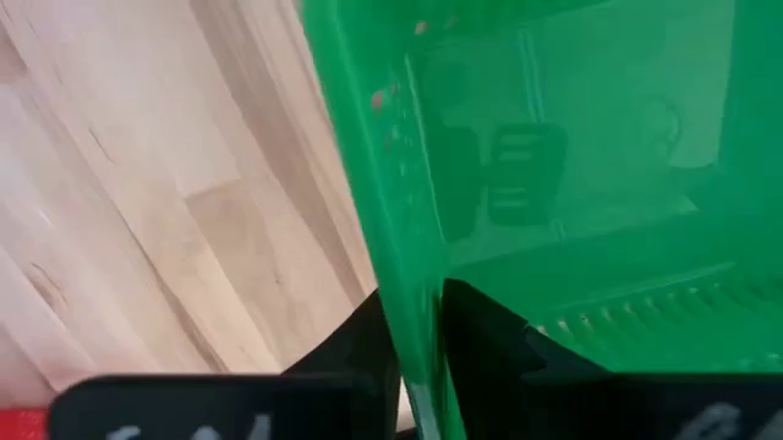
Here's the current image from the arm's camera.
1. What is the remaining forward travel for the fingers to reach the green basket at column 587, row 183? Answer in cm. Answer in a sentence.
I'd say 6.5 centimeters.
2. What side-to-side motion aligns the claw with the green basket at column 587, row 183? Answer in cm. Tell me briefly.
7.4 centimeters right.
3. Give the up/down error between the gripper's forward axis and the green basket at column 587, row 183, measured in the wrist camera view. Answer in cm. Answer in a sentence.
The green basket at column 587, row 183 is 1.2 centimeters up.
